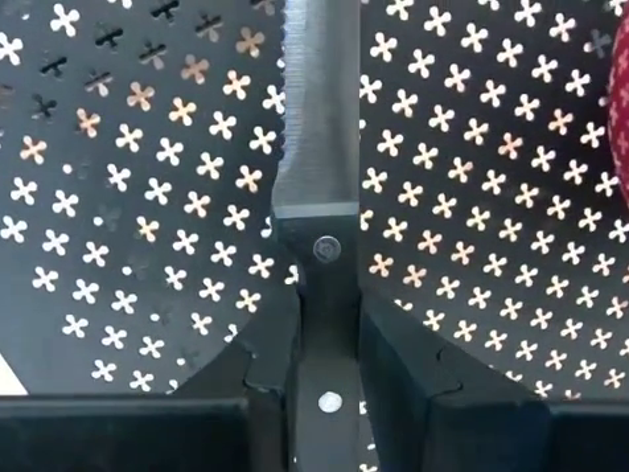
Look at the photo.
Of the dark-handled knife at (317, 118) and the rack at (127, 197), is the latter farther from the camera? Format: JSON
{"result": true}
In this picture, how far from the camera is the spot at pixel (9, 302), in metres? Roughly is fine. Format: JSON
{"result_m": 0.12}
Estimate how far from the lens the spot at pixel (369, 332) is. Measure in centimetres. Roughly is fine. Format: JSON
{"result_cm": 8}
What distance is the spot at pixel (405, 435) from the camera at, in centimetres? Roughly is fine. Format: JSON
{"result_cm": 7}
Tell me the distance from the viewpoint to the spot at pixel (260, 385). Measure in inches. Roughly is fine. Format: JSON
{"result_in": 2}
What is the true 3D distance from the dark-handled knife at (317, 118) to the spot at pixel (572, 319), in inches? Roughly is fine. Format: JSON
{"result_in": 4}
